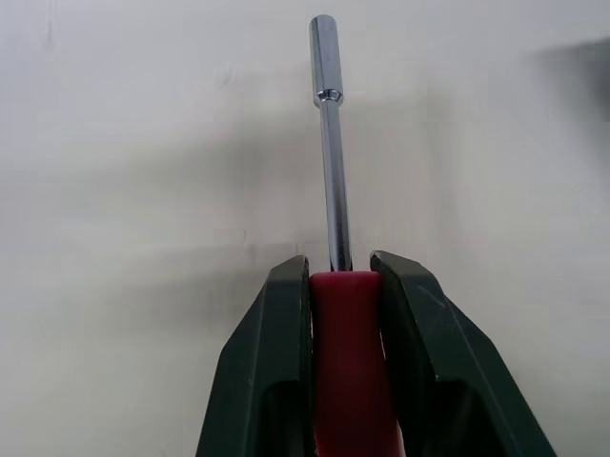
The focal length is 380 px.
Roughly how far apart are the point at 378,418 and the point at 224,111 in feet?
0.45

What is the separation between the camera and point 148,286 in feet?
0.42

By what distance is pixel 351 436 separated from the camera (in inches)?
2.88

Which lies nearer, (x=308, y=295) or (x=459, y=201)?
(x=308, y=295)

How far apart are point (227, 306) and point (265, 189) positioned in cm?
4.8

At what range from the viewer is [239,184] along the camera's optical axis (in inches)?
5.83

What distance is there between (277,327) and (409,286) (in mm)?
27

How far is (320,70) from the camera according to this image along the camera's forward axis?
0.11 meters

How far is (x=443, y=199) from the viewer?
14.0cm

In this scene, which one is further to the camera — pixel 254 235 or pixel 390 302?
pixel 254 235

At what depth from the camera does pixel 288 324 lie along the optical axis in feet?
0.22

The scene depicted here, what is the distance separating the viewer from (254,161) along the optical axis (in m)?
0.15

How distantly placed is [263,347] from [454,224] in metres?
0.10

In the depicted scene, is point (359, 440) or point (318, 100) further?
point (318, 100)

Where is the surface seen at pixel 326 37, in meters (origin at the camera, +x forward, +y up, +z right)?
(0.109, 0.057, 0.005)

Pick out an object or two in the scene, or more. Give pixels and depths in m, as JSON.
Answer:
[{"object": "nut driver", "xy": [331, 170], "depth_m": 0.101}]

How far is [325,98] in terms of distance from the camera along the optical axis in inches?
4.16

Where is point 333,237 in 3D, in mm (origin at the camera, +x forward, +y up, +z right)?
(98, -2, 6)
